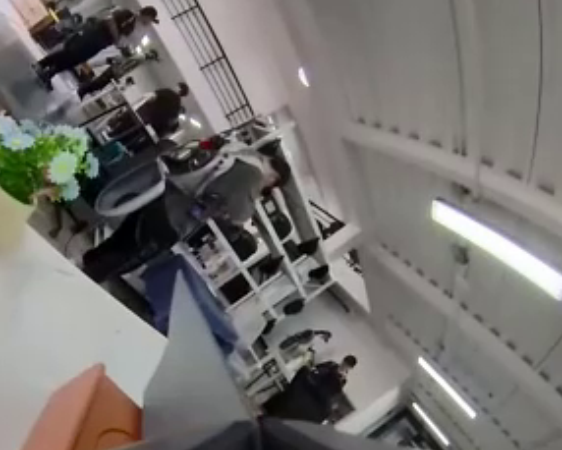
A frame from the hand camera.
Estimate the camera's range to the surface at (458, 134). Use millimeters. 2210 mm
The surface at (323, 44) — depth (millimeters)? 2837 mm
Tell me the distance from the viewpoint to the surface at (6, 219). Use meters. 0.264 m
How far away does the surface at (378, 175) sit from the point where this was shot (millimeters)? 3449 mm
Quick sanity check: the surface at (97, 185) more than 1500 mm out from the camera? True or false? true
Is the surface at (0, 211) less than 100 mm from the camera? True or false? false
